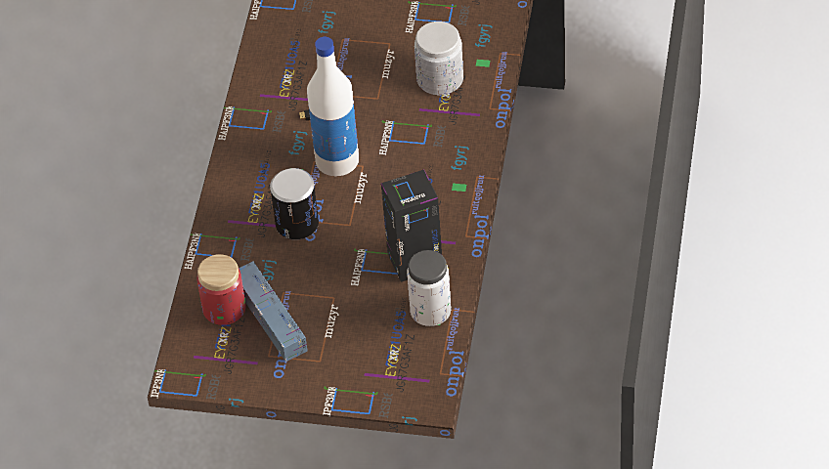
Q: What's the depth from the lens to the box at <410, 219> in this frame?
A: 14.9 ft
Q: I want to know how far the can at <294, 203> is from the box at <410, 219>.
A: 0.7 ft
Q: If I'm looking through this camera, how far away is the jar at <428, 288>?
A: 14.8 ft
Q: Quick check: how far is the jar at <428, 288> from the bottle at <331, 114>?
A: 1.2 ft
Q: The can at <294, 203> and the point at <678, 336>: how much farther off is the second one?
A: 2.4 ft
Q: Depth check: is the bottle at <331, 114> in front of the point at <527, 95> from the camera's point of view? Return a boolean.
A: true
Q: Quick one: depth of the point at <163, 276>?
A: 18.1 ft
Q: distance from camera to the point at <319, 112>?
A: 15.3 ft
